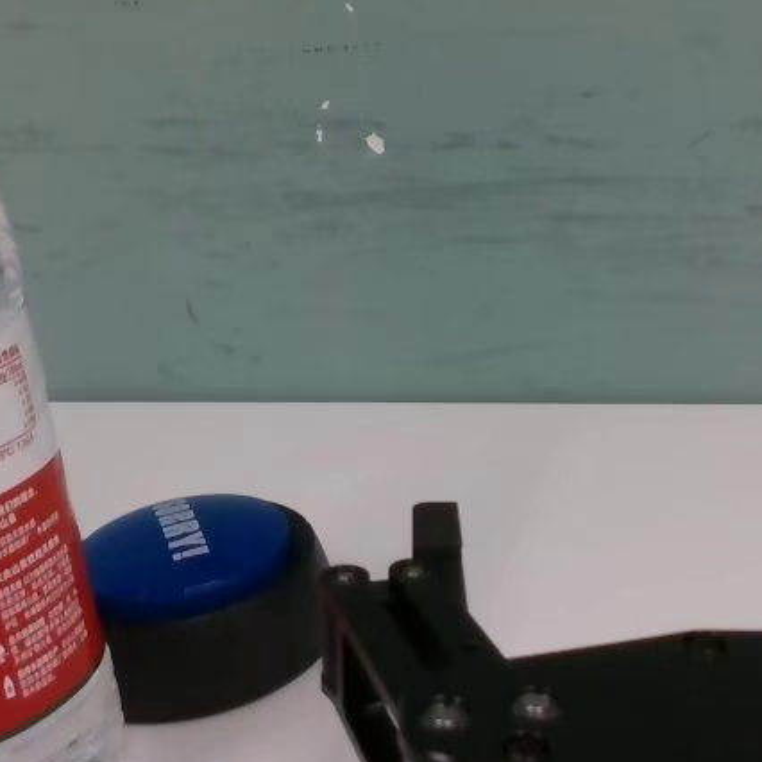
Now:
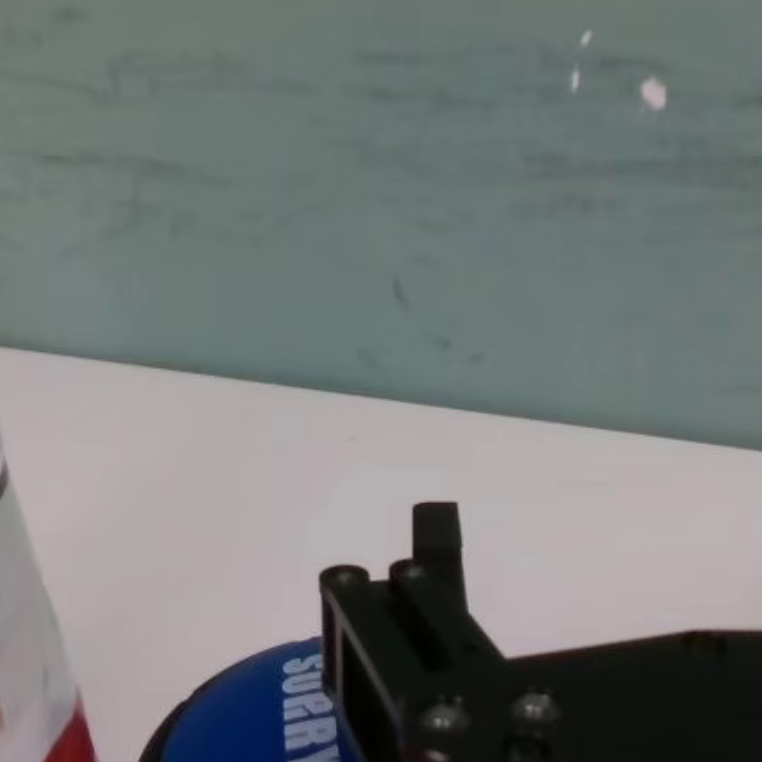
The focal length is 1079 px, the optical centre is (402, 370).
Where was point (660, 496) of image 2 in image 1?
[405, 436]
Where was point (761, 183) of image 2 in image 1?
[454, 204]
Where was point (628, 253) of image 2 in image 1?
[367, 263]
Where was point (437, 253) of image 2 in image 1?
[221, 276]
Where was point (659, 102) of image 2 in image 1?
[379, 150]
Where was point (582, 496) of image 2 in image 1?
[347, 442]
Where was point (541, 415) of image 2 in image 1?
[310, 400]
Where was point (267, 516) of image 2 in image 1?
[96, 483]
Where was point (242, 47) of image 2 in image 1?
[50, 120]
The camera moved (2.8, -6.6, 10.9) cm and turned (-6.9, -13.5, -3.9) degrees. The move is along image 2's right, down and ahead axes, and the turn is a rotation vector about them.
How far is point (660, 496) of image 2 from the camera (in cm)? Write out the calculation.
In image 1: (405, 436)
Lens distortion: small
Corrected for the turn = (405, 436) rotated by (6.9, 13.5, 3.9) degrees = (664, 314)
Parallax in y = 314 - 496 = -182 px
Pixels from centre = 314 - 370 = -56 px
Depth = (focal length * move down - pixels from centre * move ahead) / parallax = (1079 * (-6.6) - (-56) * 10.9) / (-182) = (-7121.4 - (-610.4)) / (-182) = -6511 / (-182) = 35.8 cm
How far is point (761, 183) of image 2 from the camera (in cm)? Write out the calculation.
In image 1: (454, 204)
Lens distortion: small
Corrected for the turn = (454, 204) rotated by (6.9, 13.5, 3.9) degrees = (739, 71)
Parallax in y = 71 - 183 = -112 px
Pixels from centre = 71 - 370 = -299 px
Depth = (focal length * move down - pixels from centre * move ahead) / parallax = (1079 * (-6.6) - (-299) * 10.9) / (-112) = (-7121.4 - (-3259.1)) / (-112) = -3862.3 / (-112) = 34.5 cm
